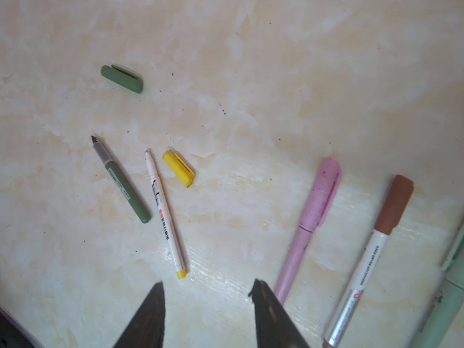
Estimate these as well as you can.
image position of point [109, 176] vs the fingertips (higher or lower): Higher
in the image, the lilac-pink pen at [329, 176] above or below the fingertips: Above
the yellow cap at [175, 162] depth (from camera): 0.231 m
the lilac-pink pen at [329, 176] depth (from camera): 0.181 m
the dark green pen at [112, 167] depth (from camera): 0.258 m
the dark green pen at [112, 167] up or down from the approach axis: Down
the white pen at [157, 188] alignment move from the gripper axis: Left by 0.052 m, down by 0.040 m
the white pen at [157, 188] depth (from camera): 0.238 m
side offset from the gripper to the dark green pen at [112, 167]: Left by 0.108 m
